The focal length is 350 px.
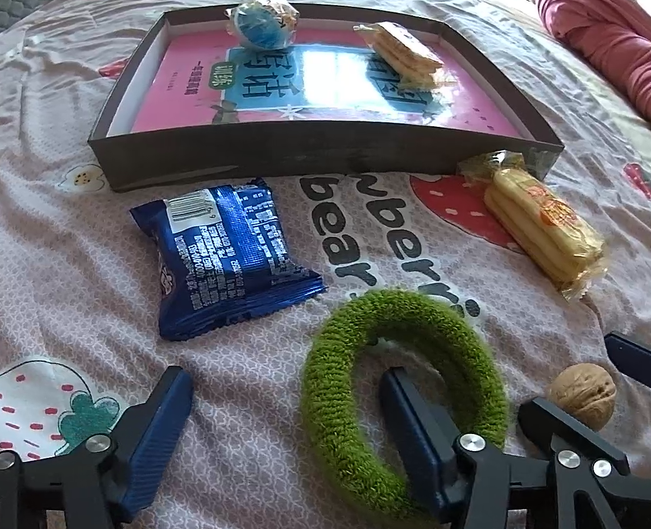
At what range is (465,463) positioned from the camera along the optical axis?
0.070 m

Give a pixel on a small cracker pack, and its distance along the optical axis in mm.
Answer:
(402,53), 250 mm

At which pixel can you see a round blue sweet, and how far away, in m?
[263,22], 0.227 m

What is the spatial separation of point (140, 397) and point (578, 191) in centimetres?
30.8

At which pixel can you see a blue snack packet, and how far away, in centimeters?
(226, 255), 13.3 centimeters

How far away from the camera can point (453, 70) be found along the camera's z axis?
0.964 feet

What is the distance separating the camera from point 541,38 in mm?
555

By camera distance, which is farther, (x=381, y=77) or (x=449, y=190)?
(x=381, y=77)

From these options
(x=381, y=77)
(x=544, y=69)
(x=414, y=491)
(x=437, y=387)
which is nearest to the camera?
(x=414, y=491)

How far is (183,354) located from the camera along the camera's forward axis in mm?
120

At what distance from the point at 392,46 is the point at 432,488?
0.307 m

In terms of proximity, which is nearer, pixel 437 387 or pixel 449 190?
pixel 437 387

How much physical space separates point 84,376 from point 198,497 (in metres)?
0.063

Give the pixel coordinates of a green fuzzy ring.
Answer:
(351, 437)

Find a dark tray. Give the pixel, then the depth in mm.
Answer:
[294,153], 180 mm

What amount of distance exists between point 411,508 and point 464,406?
1.70 inches

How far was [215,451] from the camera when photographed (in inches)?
3.96

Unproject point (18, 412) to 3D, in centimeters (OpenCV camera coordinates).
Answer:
(-11.8, 5.7, 8.8)

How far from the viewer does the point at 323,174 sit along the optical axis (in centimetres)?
19.5

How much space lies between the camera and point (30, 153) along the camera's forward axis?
17.4cm

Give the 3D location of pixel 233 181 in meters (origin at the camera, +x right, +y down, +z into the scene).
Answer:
(-0.049, -0.046, 0.182)

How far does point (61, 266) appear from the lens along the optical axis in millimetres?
132
